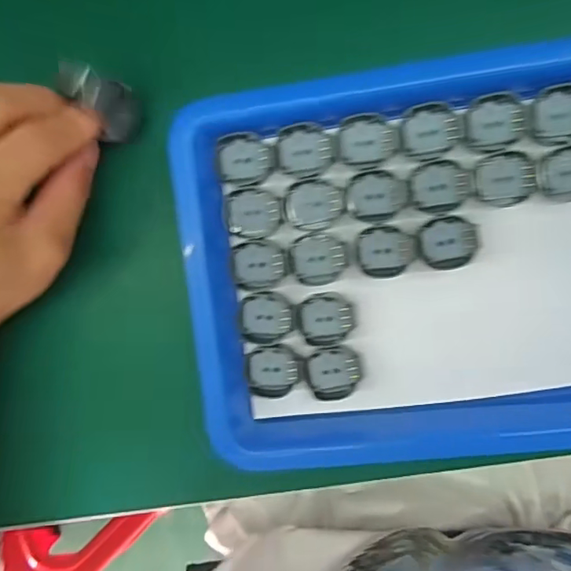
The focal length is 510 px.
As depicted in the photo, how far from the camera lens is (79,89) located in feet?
0.744

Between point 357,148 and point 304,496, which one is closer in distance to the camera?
point 357,148

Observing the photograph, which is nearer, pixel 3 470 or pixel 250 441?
pixel 250 441

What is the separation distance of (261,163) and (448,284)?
109mm

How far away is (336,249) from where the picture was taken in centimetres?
24.6

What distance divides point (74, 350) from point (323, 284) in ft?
0.458

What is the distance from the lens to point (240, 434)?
0.252 metres

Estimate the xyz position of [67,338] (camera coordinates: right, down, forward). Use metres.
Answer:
(-0.114, 0.027, 0.282)

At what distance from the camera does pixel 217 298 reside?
246mm

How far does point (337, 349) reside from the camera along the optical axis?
25.1 centimetres

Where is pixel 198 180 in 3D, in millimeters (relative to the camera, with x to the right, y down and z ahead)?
(-40, -49, 239)

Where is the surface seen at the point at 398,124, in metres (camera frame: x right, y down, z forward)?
(0.053, -0.075, 0.231)

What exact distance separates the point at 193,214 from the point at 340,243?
0.230 ft

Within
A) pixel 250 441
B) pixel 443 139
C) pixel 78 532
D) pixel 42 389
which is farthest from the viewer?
pixel 78 532

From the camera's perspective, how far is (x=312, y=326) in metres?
0.252

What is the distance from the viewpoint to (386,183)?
0.775 ft

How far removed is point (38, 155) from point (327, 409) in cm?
17.4

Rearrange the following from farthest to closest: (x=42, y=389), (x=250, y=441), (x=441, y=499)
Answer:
(x=441, y=499)
(x=42, y=389)
(x=250, y=441)

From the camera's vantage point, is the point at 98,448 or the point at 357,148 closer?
the point at 357,148

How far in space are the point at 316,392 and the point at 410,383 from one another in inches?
1.83

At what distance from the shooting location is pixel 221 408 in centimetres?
24.7

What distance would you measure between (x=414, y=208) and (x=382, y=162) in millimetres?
26

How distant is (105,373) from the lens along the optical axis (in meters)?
0.294
